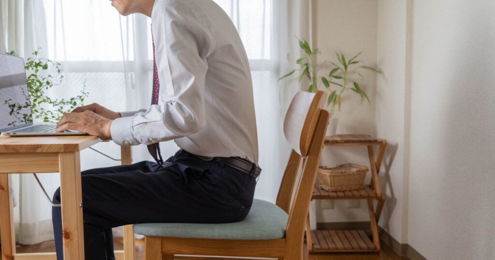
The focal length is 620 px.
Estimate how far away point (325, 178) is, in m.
2.998
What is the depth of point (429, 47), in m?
2.615
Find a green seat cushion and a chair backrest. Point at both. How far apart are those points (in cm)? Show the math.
Green seat cushion: pixel (245, 228), depth ≈ 175.7 cm
Chair backrest: pixel (306, 149), depth ≈ 172.2 cm
Gap across the image ≈ 28.1 cm
Depth gap = 175.7 - 172.2 = 3.5 cm
Distance = √(gap across the image² + depth gap²) = √(28.1² + 3.5²) = 28.3 cm
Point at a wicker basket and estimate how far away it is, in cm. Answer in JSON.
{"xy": [342, 177], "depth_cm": 297.5}
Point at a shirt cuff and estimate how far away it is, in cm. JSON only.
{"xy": [123, 132], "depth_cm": 173.8}
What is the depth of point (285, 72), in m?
3.181
